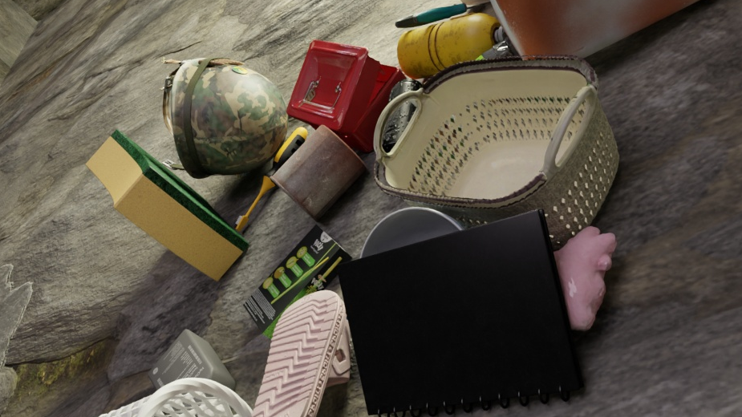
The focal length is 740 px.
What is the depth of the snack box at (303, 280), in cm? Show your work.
Edges: (335, 240), (256, 325)
True size across the line of sight ~ 15.3 cm
Size in the image = sqrt((335 - 256)**2 + (325 - 240)**2) = 116 px
Depth = focal length * true size / size in the image = 740 * 15.3 / 116 = 97.6 cm
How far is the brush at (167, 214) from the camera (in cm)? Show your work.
Edges: (96, 150), (236, 261)
True size across the line of sight ~ 27.5 cm
Size in the image = sqrt((236 - 96)**2 + (261 - 150)**2) = 179 px
Depth = focal length * true size / size in the image = 740 * 27.5 / 179 = 113.7 cm
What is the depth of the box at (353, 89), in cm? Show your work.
Edges: (300, 69), (385, 107)
True size across the line of sight ~ 13.7 cm
Size in the image = sqrt((385 - 300)**2 + (107 - 69)**2) = 93 px
Depth = focal length * true size / size in the image = 740 * 13.7 / 93 = 109.0 cm
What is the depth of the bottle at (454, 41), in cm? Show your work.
Edges: (396, 55), (500, 27)
True size across the line of sight ~ 14.6 cm
Size in the image = sqrt((500 - 396)**2 + (55 - 27)**2) = 108 px
Depth = focal length * true size / size in the image = 740 * 14.6 / 108 = 100.0 cm
